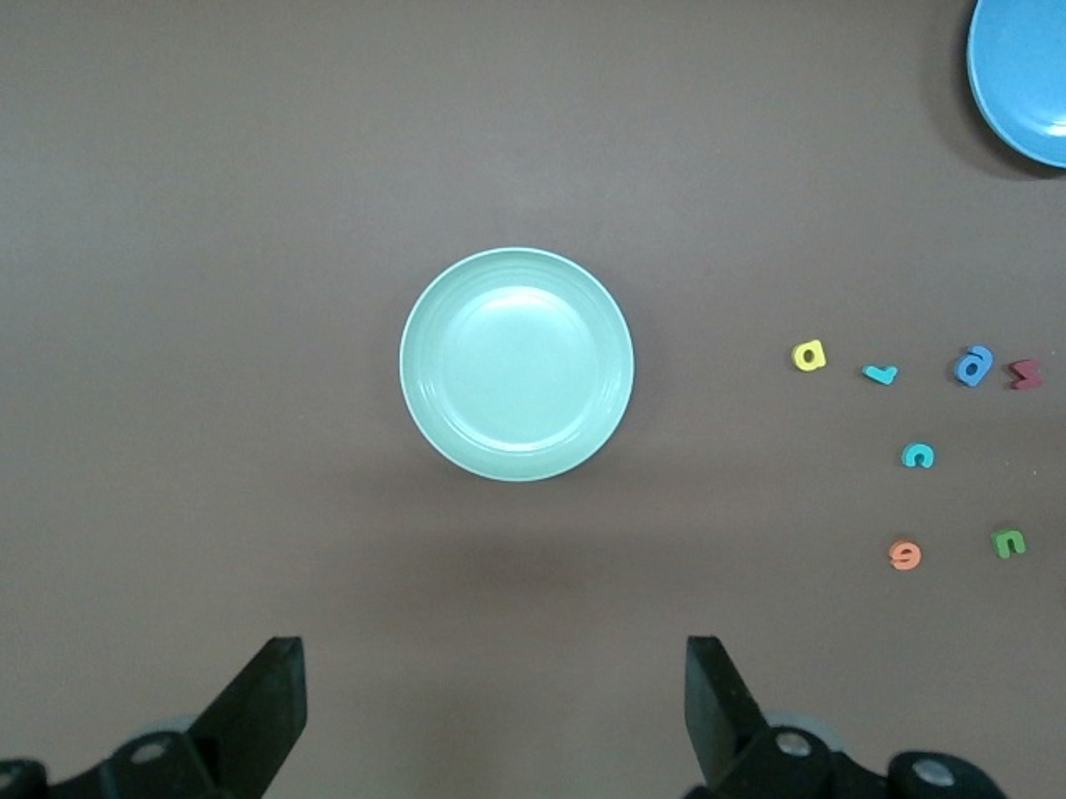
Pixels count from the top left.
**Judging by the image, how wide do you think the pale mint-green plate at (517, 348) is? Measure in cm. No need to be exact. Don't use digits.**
Nineteen centimetres.

